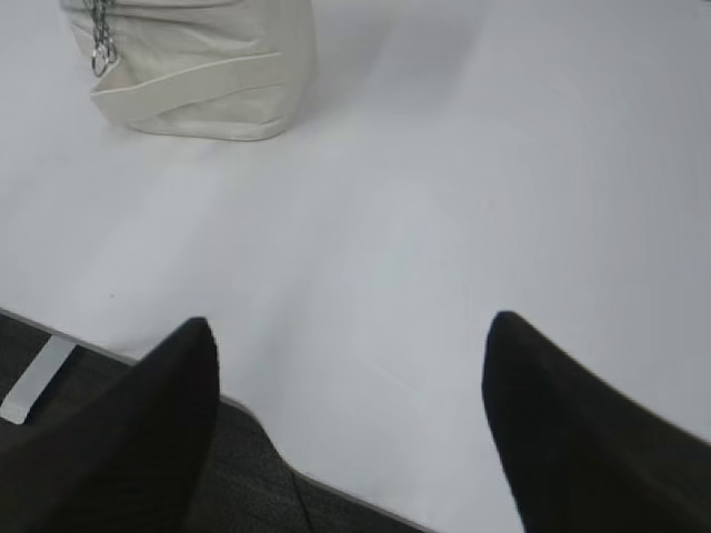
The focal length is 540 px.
Q1. Which is the more faraway one, the spot at x=357, y=184 or the spot at x=539, y=309?
A1. The spot at x=357, y=184 is the farther one.

Q2. Does the spot at x=317, y=307 lie farther from the camera than the spot at x=417, y=480?
A2. yes

Q3. depth from camera for the spot at x=447, y=381
A3. Its depth is about 33.2 centimeters.

Q4. Range to the spot at x=541, y=229?
A4. The depth is 39.6 centimeters.

Q5. Find the distance between the spot at x=572, y=372 and the camera.
A5. Approximately 9.2 centimeters.

Q6. how far away is the spot at x=357, y=184 from the spot at x=317, y=307
A6. It comes to 11.6 centimeters.

